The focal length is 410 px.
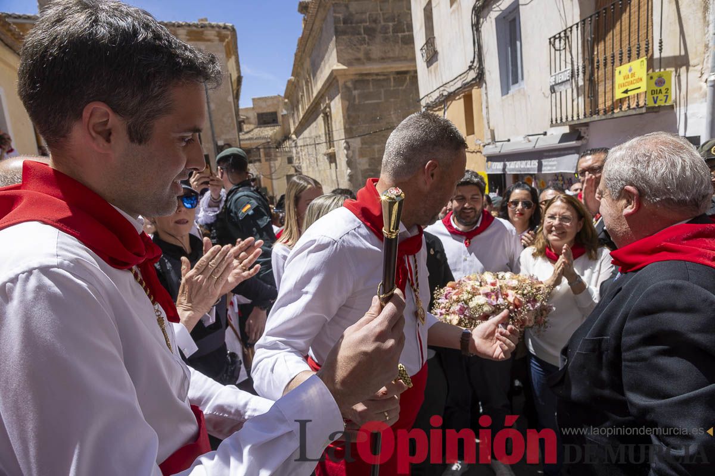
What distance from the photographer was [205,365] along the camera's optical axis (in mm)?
2869

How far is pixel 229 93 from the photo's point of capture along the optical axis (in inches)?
727

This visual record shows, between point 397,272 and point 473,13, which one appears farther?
point 473,13

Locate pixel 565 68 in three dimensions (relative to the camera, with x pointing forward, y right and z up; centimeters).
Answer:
(697, 350, 286)

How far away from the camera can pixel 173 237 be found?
297 cm

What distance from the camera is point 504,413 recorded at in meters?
3.61

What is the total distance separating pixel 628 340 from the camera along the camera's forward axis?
160 centimetres

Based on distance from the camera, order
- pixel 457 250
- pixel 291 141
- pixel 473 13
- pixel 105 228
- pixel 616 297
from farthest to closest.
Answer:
1. pixel 291 141
2. pixel 473 13
3. pixel 457 250
4. pixel 616 297
5. pixel 105 228

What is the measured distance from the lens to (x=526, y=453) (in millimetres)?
3682

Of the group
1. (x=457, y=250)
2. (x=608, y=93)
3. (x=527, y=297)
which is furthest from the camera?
(x=608, y=93)

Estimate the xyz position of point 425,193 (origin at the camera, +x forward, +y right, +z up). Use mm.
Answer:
(2072, 341, 225)

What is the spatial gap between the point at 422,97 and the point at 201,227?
1040cm

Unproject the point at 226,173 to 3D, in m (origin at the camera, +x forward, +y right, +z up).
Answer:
(5.03, -1.60, 0.78)

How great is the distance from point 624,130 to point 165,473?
6.67 m

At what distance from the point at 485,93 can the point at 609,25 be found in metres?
4.04

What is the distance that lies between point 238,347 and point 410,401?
2013 millimetres

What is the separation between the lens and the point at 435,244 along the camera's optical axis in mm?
3656

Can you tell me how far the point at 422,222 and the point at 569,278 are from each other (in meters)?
1.63

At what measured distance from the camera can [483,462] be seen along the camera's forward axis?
3678 millimetres

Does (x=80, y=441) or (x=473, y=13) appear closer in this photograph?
(x=80, y=441)

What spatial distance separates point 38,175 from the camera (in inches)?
38.0

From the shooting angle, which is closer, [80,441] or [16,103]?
[80,441]

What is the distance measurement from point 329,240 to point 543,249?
7.89ft
